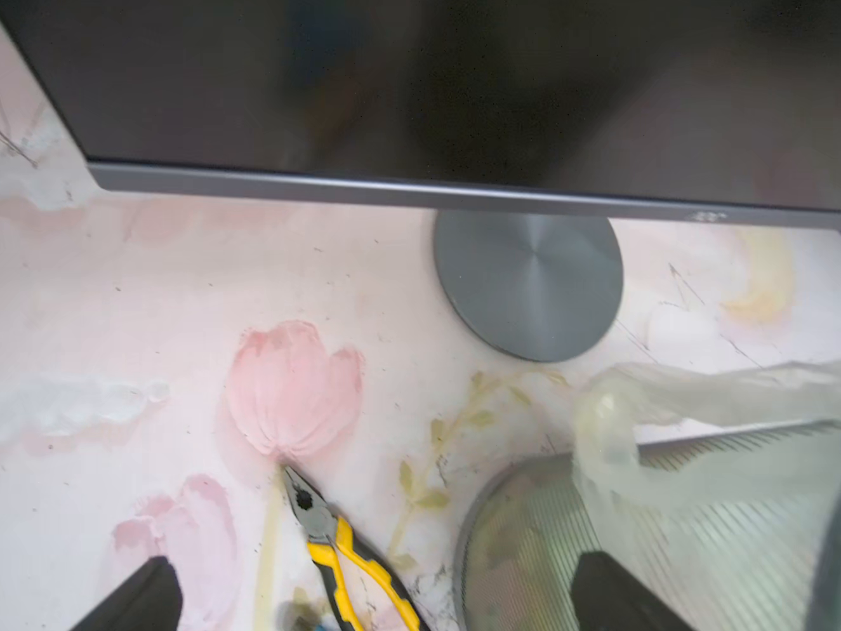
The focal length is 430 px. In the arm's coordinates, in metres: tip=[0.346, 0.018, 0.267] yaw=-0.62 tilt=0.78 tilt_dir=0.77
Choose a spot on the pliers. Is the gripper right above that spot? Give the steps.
Pliers: pixel (329, 530)
Where the gripper would land: (322, 508)
Offset right in the picture: about 0.005 m
Offset up in the picture: about -0.015 m
Picture right, in the arm's axes = (cos(yaw), sin(yaw)) = (cos(-0.62), sin(-0.62)) = (0.814, -0.581)
Picture up, in the arm's axes = (-sin(yaw), cos(yaw)) = (0.581, 0.814)
Move = offset right * picture right + offset up * picture up = 0.005 * (0.814, -0.581) + (-0.015) * (0.581, 0.814) = (-0.005, -0.015) m
Target = tip + move = (0.346, 0.018) + (-0.005, -0.015) = (0.341, 0.003) m
Distance to move = sqrt((-0.005)^2 + (-0.015)^2) = 0.016 m
Lined up (within 0.02 m)? 0.016 < 0.02, so yes
